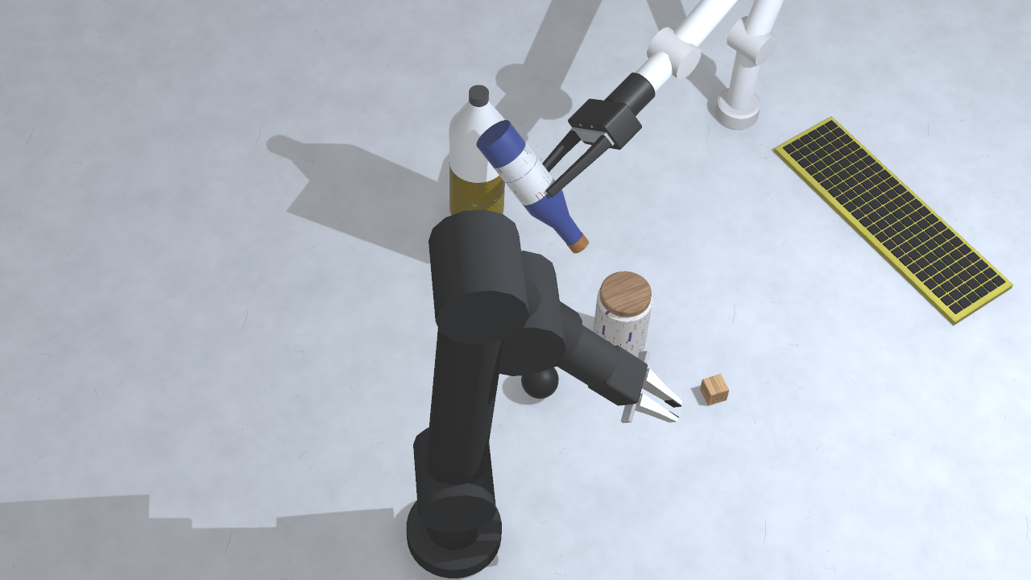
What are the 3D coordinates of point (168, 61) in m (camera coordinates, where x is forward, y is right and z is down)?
(2.803, -0.607, -0.400)

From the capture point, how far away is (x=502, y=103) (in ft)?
9.087

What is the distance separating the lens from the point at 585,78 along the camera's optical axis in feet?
9.221

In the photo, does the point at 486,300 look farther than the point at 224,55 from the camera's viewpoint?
No

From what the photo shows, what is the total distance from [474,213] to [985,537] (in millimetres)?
1003

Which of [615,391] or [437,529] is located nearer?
[615,391]

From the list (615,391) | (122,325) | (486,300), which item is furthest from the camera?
(122,325)

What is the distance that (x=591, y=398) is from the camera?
2423 mm

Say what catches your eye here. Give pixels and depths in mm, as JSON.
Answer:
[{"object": "block", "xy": [714, 389], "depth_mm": 2403}, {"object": "bottle", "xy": [529, 181], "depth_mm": 2336}]

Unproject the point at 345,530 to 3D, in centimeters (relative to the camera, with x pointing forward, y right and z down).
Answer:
(228.0, -24.2, 34.3)

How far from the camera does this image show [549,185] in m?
2.350

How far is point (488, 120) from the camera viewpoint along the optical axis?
238.5cm

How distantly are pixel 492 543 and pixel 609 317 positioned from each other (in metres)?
0.377

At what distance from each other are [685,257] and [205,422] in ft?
2.639

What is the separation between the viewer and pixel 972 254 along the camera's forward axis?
8.488 ft

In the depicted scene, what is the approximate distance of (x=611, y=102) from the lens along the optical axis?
2388 mm

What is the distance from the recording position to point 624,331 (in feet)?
7.789

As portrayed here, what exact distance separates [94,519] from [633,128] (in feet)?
3.161
